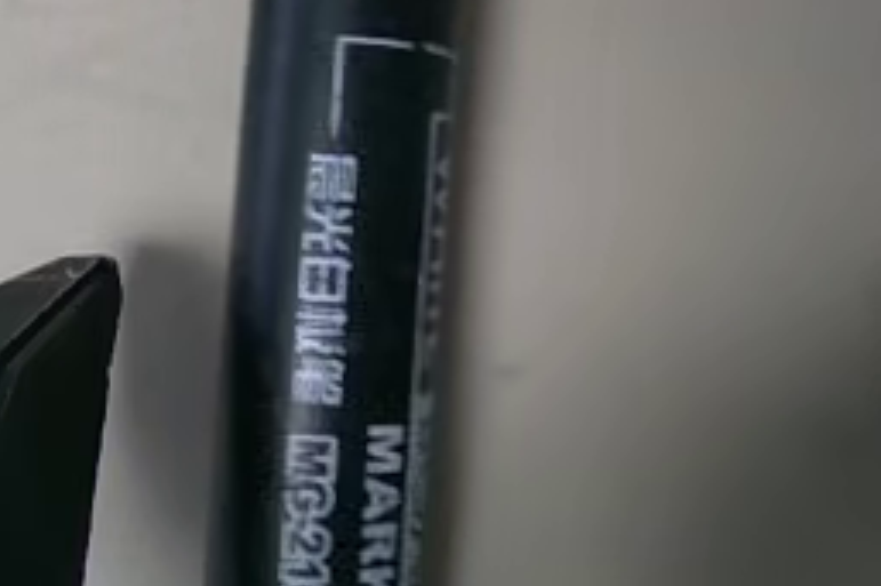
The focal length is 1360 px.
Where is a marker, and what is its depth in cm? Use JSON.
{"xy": [334, 330], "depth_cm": 11.1}
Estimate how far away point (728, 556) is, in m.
0.124
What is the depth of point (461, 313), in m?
0.126
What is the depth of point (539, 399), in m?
0.125
